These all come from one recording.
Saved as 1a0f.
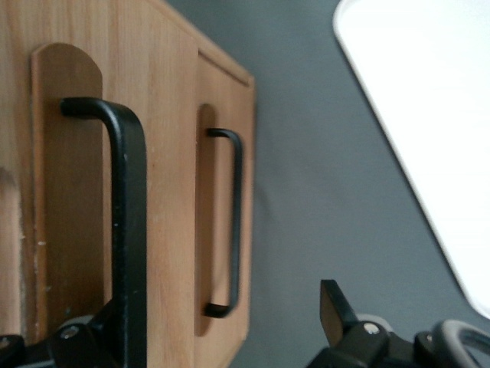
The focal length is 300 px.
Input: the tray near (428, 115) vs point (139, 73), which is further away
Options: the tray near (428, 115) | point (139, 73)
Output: the tray near (428, 115)
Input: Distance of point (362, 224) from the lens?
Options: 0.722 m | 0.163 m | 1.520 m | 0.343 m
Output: 0.343 m
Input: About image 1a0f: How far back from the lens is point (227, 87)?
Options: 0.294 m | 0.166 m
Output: 0.294 m
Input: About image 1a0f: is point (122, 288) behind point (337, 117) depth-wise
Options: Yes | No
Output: No
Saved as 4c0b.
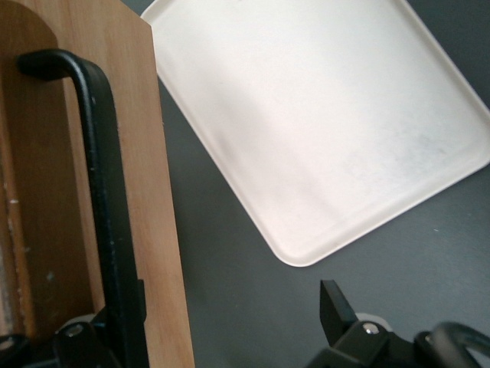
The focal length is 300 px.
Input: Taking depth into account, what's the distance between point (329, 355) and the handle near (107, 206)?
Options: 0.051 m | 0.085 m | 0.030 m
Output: 0.085 m
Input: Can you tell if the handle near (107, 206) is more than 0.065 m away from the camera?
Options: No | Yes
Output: Yes
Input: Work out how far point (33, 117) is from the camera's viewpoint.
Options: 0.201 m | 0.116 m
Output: 0.116 m
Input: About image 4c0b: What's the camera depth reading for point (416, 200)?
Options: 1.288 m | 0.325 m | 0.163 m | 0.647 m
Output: 0.325 m
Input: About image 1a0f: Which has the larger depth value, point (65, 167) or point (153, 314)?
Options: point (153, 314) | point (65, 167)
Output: point (153, 314)
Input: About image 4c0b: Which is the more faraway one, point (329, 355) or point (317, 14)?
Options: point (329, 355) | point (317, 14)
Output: point (317, 14)
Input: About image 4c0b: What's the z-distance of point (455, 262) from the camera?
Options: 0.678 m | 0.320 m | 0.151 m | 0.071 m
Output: 0.320 m
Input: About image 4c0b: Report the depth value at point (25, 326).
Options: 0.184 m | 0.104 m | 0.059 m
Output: 0.104 m
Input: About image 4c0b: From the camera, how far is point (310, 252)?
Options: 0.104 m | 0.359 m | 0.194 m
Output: 0.359 m
